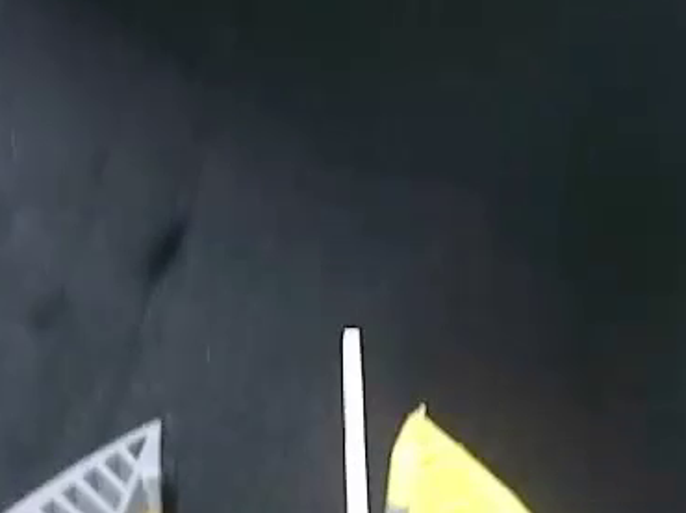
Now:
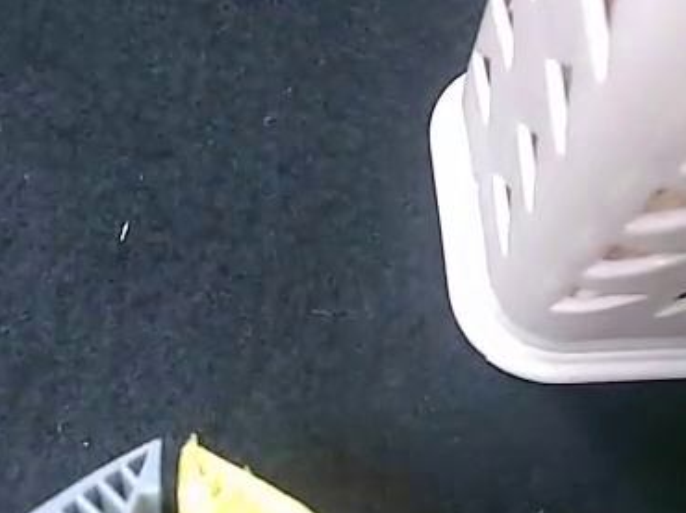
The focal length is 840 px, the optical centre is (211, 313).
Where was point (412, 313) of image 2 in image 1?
out of view
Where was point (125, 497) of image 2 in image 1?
on the gripper
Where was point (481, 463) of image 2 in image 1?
out of view
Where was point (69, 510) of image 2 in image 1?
on the gripper
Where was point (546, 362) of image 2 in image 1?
out of view
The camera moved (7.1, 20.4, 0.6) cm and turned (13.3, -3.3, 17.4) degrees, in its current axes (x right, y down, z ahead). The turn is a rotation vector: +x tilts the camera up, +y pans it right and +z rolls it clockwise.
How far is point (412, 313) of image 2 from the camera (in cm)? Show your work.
In image 1: out of view, so can't triangulate
Estimated depth ~ 17.2 cm
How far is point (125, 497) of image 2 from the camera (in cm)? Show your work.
In image 1: it moves with the camera, so can't triangulate
Estimated depth ~ 11.9 cm
